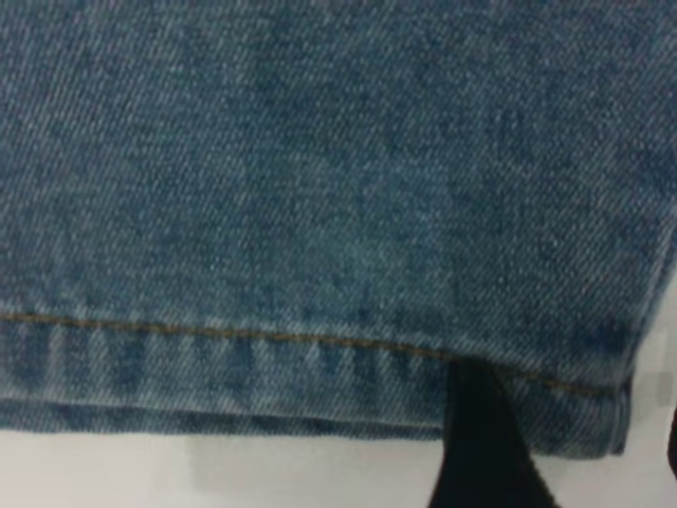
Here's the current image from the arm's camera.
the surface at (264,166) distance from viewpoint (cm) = 11.8
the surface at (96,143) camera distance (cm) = 11.5
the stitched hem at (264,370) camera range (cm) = 12.6
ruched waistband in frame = No.
